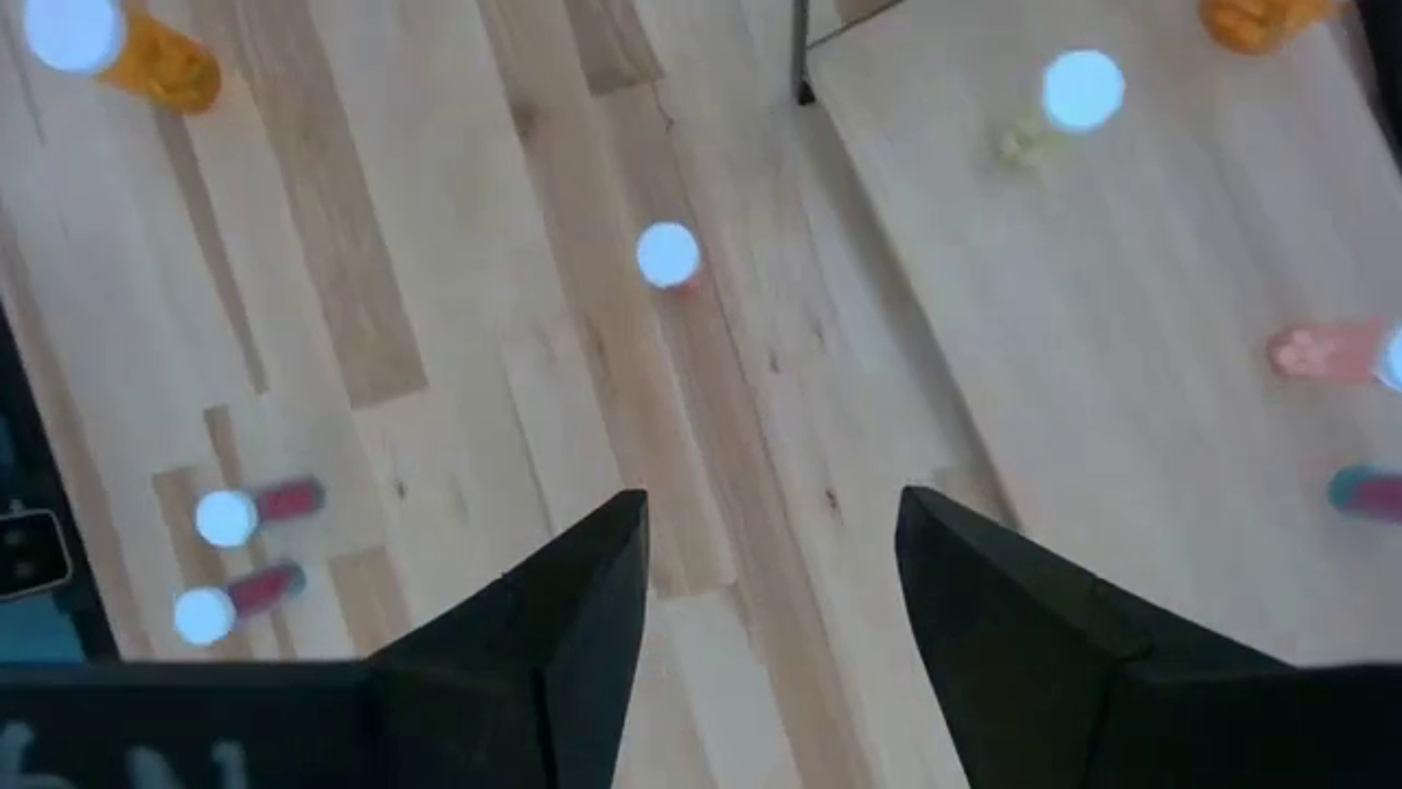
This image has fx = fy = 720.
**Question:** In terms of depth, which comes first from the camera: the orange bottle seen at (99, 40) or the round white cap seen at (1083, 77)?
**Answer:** round white cap

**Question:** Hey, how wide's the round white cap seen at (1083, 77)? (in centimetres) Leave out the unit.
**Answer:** 2.7

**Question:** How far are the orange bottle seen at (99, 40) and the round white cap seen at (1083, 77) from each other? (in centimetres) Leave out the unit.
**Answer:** 41.9

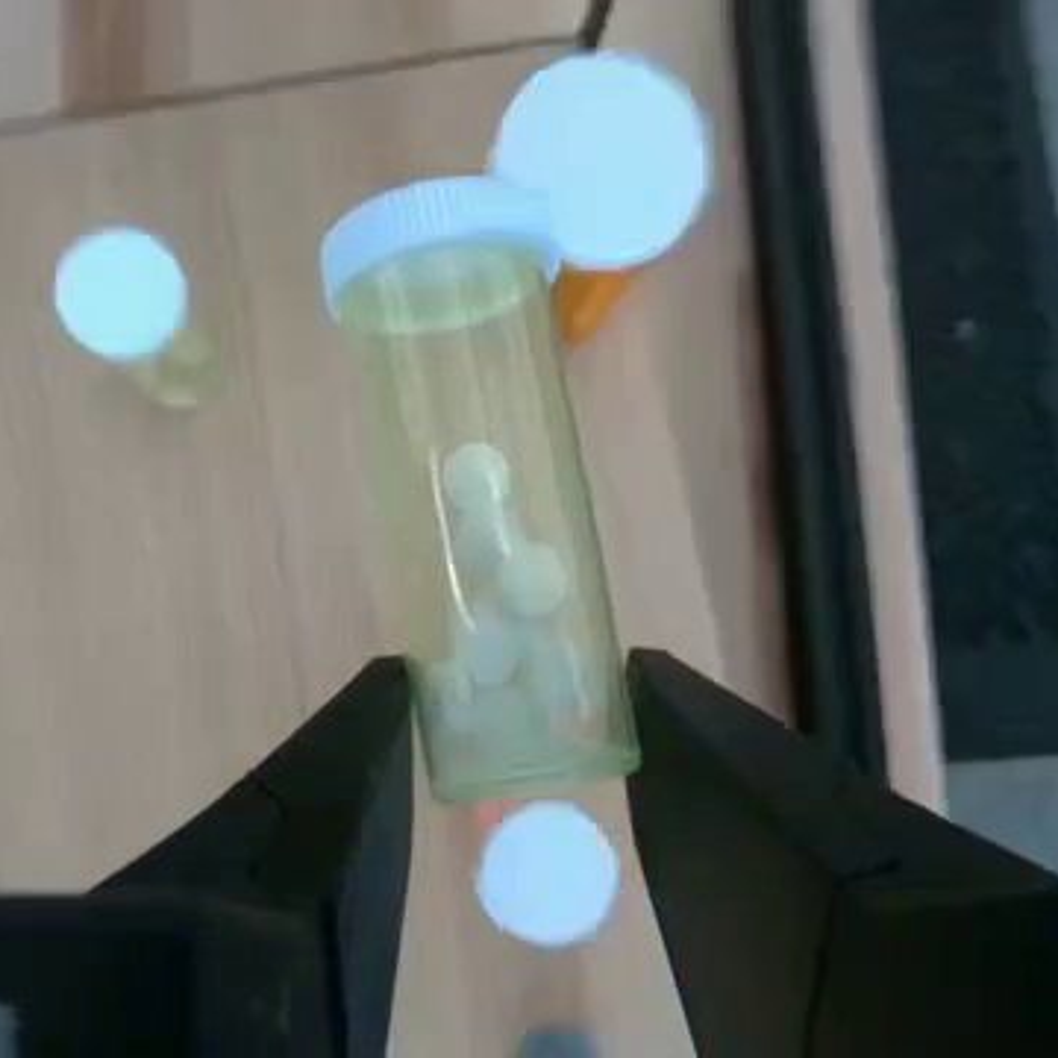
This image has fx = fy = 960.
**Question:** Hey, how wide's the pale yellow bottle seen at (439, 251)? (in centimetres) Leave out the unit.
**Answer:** 2.3

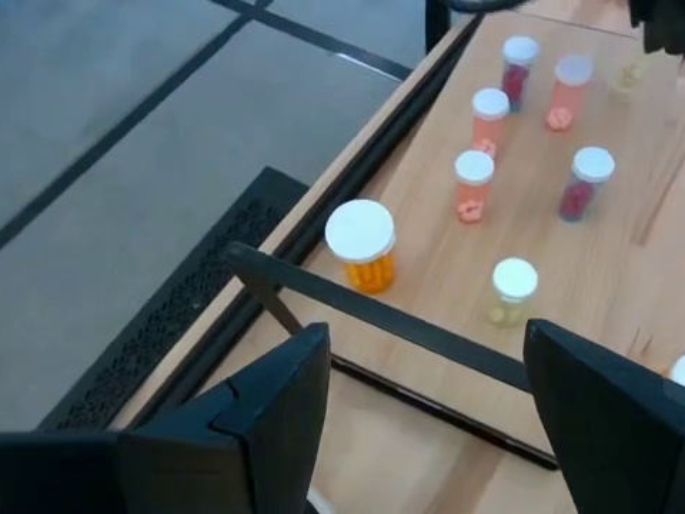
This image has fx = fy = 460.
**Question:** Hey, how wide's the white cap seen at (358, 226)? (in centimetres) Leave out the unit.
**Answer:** 4.5

